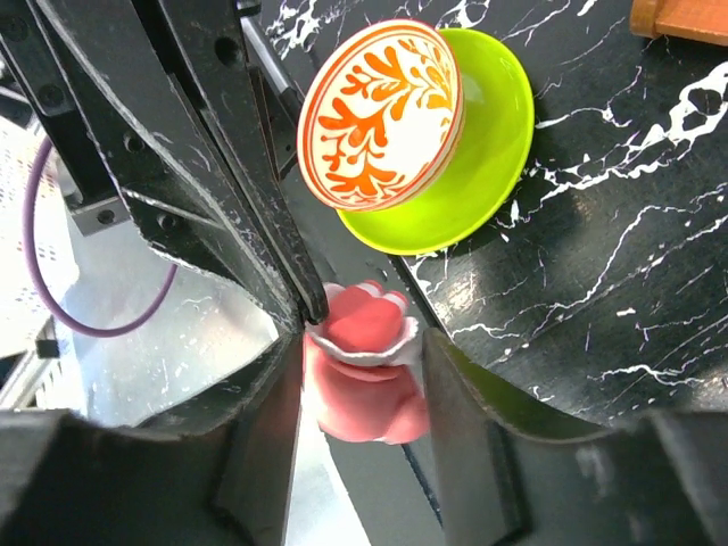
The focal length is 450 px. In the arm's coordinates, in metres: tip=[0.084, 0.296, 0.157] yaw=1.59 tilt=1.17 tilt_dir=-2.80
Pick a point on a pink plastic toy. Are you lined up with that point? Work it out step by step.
Pink plastic toy: at (364, 398)
Going straight down, the gripper lands at: (363, 335)
Offset right in the image ≈ 0.004 m
Offset up in the image ≈ -0.020 m
Image right, in the arm's axes = (cos(yaw), sin(yaw)) = (cos(1.59), sin(1.59)) = (-0.019, 1.000)
Image up, in the arm's axes = (-sin(yaw), cos(yaw)) = (-1.000, -0.019)
Move = offset right × image right + offset up × image up = 0.004 × (-0.019, 1.000) + (-0.020) × (-1.000, -0.019) = (0.020, 0.004) m
New position = tip + move = (0.084, 0.296) + (0.020, 0.004) = (0.104, 0.300) m
Distance to move = √(0.020² + 0.004²) = 0.02040 m
Lined up (within 0.02 m)? 0.02040 ≥ 0.02, so no
